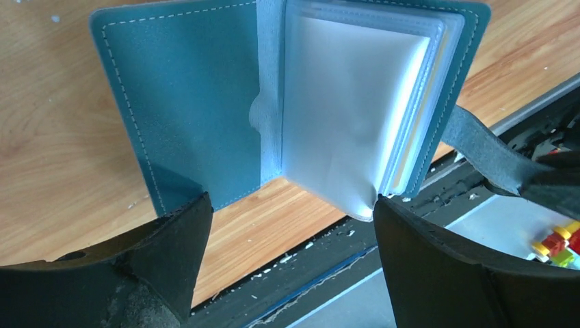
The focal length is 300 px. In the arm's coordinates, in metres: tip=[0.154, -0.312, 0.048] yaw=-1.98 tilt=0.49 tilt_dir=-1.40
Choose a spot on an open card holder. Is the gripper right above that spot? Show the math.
Open card holder: at (198, 102)
Where the gripper would land: (273, 172)
Error right in the picture ≈ -0.035 m
Error up in the picture ≈ 0.053 m
Picture right, in the arm's axes = (cos(yaw), sin(yaw)) = (cos(-1.98), sin(-1.98)) = (-0.398, -0.917)
Picture up, in the arm's axes = (-sin(yaw), cos(yaw)) = (0.917, -0.398)
Move = error right * picture right + error up * picture up = -0.035 * (-0.398, -0.917) + 0.053 * (0.917, -0.398) = (0.063, 0.011) m
Target = tip + move = (0.154, -0.312) + (0.063, 0.011) = (0.217, -0.301) m
Distance to move = sqrt(0.063^2 + 0.011^2) = 0.064 m
Lined up (within 0.02 m)? 0.064 >= 0.02, so no
